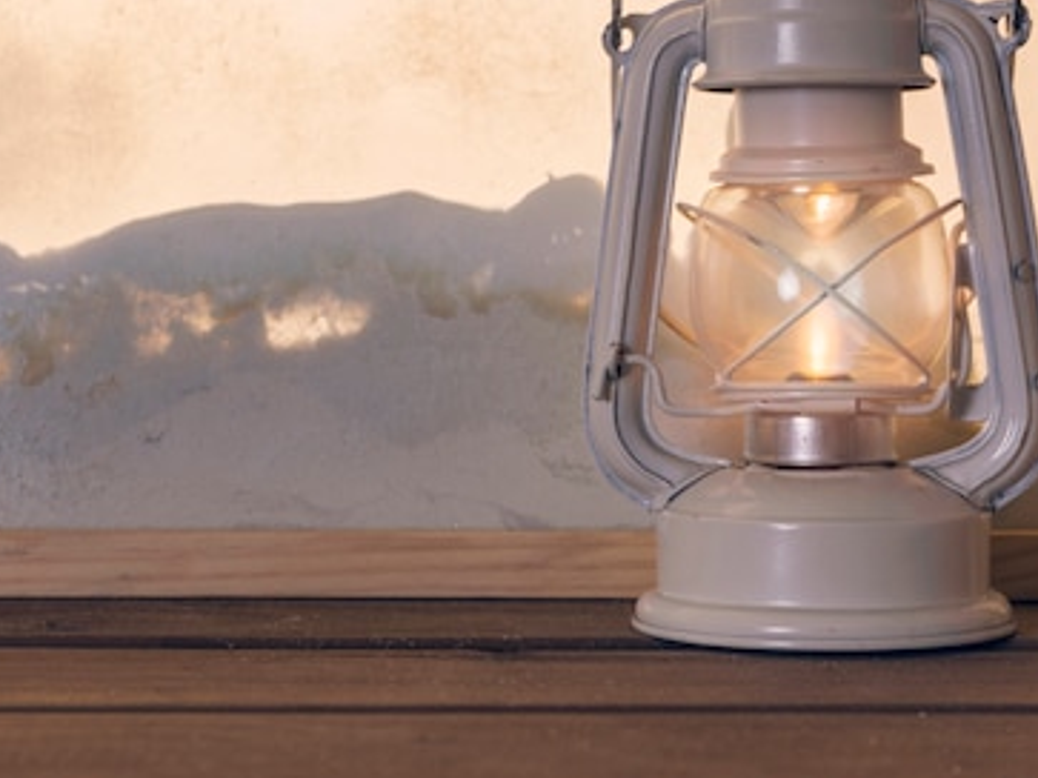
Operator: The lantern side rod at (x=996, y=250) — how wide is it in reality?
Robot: around 2 cm
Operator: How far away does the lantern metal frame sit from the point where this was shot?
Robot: around 128 cm
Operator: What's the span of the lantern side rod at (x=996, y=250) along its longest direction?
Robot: around 16 cm
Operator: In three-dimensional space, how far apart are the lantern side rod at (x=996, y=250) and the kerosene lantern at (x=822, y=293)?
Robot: around 6 cm
